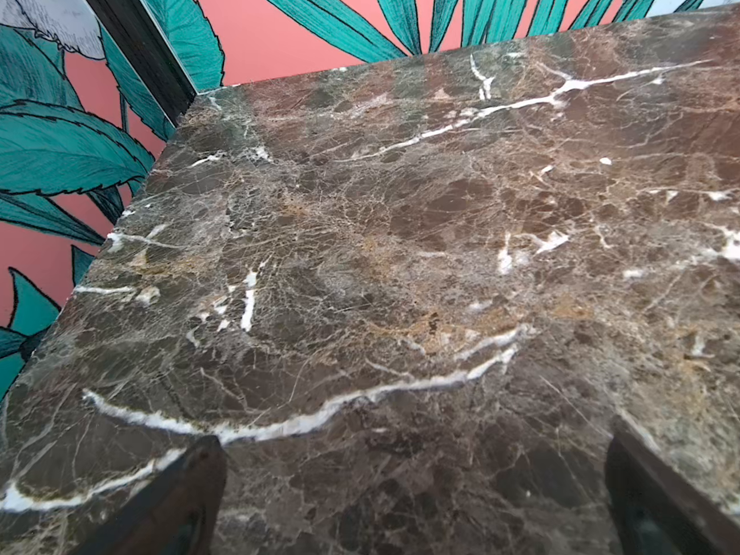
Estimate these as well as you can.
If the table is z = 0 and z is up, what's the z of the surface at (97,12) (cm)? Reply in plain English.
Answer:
The surface at (97,12) is 8.1 cm above the table.
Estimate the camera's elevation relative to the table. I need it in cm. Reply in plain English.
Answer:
The lens's height over the table is 17.6 cm.
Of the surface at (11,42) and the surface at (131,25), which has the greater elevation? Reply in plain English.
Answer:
The one that's higher is the surface at (11,42).
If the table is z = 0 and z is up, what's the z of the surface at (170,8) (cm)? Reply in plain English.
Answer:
Relative to the table, the height of the surface at (170,8) is 6.5 cm.
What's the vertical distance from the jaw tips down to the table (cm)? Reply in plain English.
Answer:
The tool tip's height over the table is 7.3 cm.
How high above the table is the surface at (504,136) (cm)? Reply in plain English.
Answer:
Relative to the table, the height of the surface at (504,136) is 0.0 cm.
